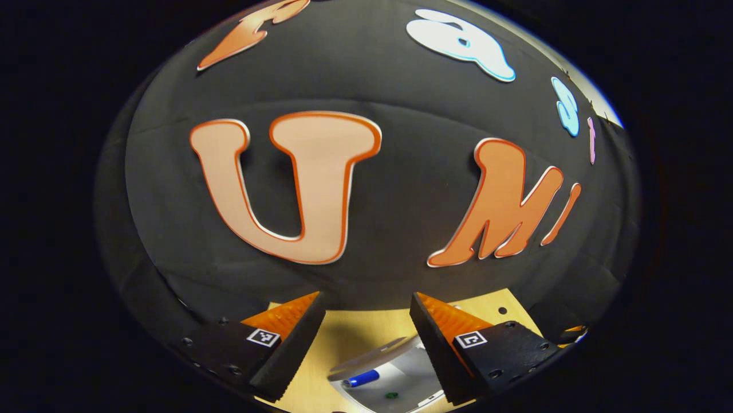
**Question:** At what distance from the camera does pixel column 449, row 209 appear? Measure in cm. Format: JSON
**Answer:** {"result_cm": 29.5}

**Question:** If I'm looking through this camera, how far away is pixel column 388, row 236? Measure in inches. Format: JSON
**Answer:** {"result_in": 12.4}

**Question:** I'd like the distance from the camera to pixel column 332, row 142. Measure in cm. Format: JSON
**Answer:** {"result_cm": 21.2}

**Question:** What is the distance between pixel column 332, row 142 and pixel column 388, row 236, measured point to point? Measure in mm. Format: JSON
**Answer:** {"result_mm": 196}

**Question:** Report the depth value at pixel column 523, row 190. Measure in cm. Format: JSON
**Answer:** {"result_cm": 28.6}

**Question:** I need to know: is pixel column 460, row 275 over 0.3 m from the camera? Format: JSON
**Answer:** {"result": true}

